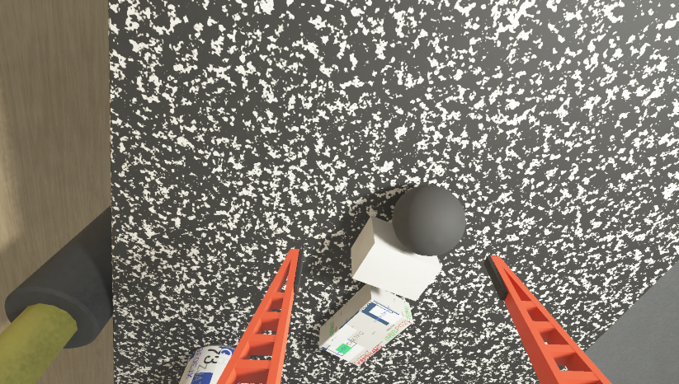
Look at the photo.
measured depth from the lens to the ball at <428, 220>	9.7 inches
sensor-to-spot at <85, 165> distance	26.6 inches
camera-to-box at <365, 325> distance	13.3 inches
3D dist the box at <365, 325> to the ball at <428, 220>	5.9 inches
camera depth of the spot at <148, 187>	11.6 inches
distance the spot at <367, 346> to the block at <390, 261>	5.0 inches
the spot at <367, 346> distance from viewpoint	14.0 inches
